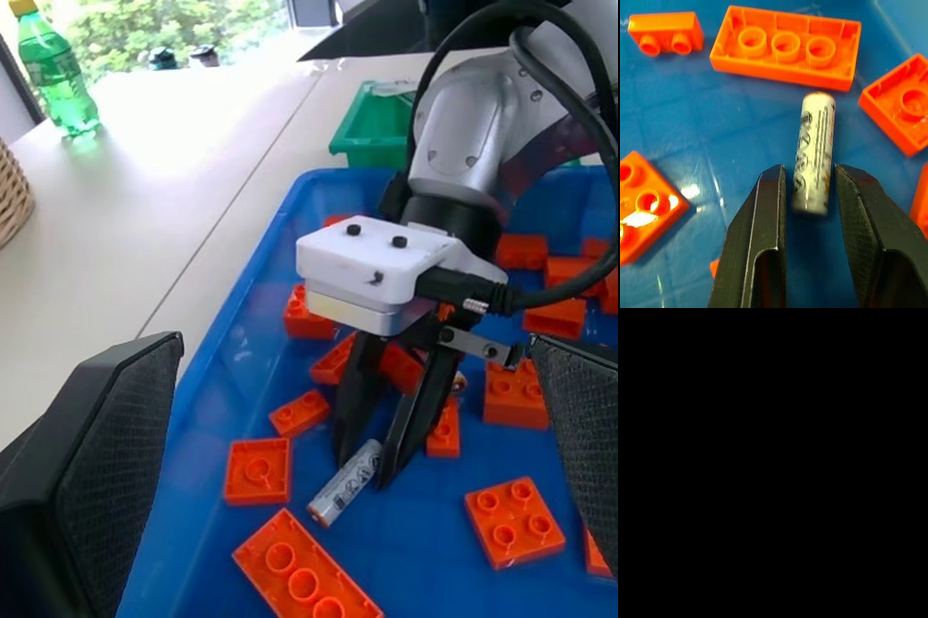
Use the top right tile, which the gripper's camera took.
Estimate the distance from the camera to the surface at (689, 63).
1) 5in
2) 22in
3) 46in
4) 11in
1
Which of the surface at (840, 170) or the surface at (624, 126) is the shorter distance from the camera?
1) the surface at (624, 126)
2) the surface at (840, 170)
2
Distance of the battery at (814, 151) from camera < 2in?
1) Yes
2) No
2
